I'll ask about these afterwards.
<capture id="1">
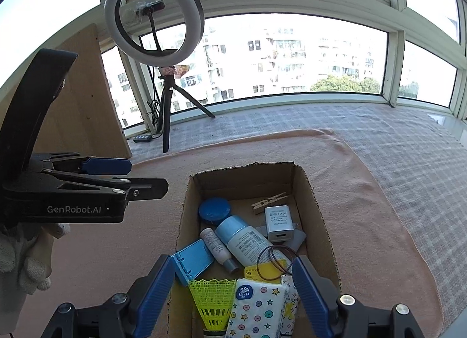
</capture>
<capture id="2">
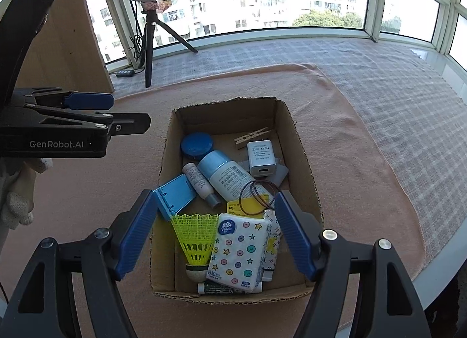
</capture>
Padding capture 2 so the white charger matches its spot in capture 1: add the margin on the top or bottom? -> top
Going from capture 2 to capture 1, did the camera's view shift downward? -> no
